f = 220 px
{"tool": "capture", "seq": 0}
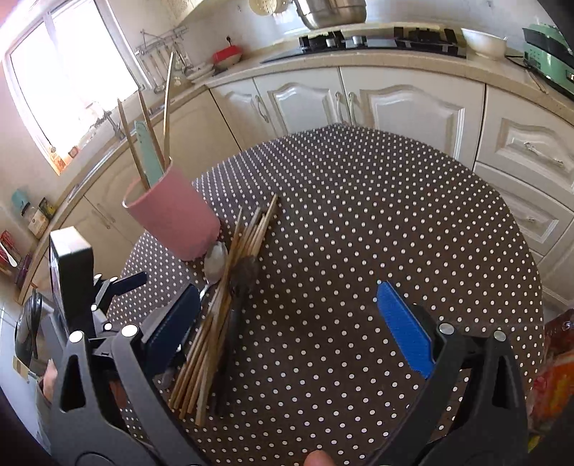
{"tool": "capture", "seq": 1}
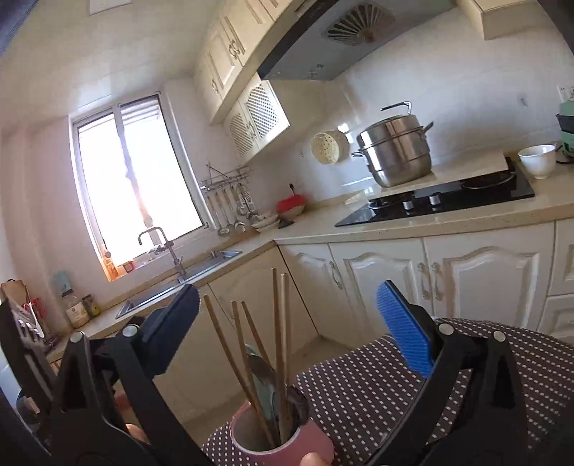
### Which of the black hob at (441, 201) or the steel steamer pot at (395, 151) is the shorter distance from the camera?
the black hob

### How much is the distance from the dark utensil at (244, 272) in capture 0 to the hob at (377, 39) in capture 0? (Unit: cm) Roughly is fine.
around 84 cm

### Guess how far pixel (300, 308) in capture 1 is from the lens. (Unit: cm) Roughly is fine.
around 127 cm

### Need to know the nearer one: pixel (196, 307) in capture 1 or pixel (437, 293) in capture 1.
pixel (196, 307) in capture 1

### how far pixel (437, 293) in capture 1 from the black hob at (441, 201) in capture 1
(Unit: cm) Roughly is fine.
around 30 cm

